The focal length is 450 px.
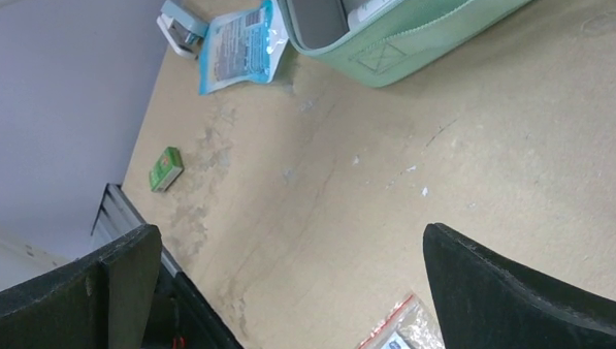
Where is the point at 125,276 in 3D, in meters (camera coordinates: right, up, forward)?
(-0.048, -0.027, 0.116)

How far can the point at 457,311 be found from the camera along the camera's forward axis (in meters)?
0.120

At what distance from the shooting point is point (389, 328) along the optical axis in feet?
1.120

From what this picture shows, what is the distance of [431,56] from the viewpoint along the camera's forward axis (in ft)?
1.093

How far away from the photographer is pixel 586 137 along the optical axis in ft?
0.886

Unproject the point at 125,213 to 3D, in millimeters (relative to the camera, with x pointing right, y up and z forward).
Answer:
(-280, -59, 676)

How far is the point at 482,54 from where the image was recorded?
323 millimetres

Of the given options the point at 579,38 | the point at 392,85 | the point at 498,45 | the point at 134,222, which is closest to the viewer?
the point at 579,38

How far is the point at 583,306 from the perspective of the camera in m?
0.080

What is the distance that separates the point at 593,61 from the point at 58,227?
0.734 metres

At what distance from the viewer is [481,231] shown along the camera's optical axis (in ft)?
1.001

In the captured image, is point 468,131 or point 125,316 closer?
point 125,316

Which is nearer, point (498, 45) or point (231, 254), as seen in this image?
point (498, 45)

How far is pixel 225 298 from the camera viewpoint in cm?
48.5

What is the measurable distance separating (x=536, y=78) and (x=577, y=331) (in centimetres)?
26.4

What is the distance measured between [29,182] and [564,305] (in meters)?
0.726

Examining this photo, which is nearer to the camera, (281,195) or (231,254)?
(281,195)

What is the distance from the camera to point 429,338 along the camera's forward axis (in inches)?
12.55

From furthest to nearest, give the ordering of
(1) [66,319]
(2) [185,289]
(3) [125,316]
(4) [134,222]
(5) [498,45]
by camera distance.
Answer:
(4) [134,222] → (2) [185,289] → (5) [498,45] → (3) [125,316] → (1) [66,319]

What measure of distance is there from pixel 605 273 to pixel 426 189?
0.405 feet

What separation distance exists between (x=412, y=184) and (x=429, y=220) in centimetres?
3.2

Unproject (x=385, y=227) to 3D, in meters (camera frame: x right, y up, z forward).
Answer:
(0.061, -0.042, 0.358)

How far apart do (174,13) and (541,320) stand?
1.997ft
